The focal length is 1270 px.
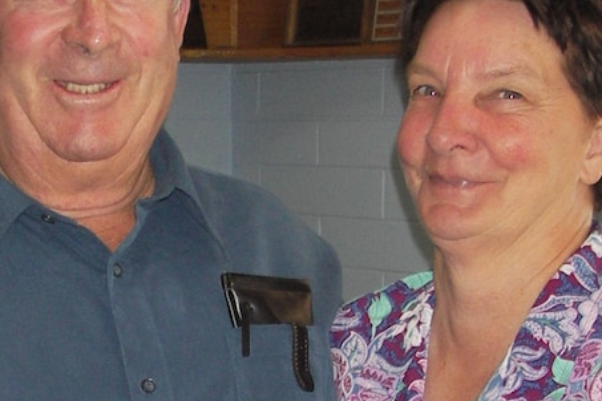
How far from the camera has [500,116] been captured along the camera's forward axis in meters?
1.50

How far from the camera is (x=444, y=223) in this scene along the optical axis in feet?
5.07

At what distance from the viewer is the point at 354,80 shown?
3.34 meters

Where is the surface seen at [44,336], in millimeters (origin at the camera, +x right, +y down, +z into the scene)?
(-293, 155, 1445)

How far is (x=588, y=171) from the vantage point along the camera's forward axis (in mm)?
1560

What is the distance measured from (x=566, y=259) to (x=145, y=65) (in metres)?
0.57

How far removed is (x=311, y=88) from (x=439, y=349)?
1.91 m

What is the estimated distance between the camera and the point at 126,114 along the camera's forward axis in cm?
155

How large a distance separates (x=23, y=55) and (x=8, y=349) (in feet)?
1.18

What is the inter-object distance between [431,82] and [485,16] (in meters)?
0.10

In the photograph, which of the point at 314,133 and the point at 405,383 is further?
the point at 314,133

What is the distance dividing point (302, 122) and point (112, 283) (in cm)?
205

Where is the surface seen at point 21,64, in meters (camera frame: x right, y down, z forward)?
(-0.34, -0.16, 1.53)

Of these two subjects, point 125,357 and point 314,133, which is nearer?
point 125,357

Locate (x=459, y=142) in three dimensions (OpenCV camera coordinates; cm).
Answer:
(19, -7, 151)

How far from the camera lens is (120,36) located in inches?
60.4

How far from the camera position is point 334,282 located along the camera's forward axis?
1830mm

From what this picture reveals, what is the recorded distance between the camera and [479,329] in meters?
1.59

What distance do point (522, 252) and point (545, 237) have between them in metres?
0.03

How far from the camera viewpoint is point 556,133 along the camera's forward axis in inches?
59.1
